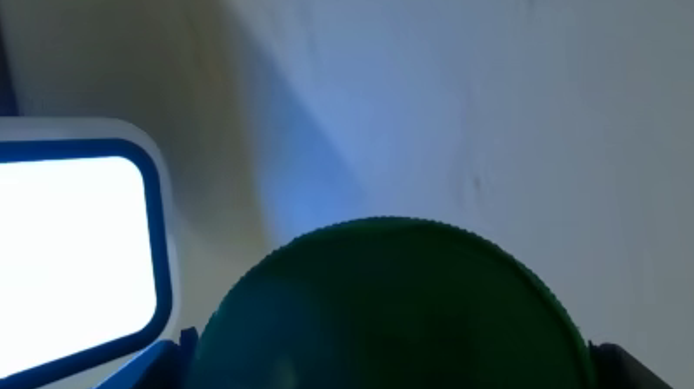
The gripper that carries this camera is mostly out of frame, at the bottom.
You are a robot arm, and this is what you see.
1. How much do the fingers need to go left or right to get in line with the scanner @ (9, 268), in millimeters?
Around 110 mm to the left.
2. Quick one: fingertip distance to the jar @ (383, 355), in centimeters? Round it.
Something like 2 cm.
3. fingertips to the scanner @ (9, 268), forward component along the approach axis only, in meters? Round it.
Roughly 0.07 m.
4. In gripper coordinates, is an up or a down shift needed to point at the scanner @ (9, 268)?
It's down in the gripper's frame.
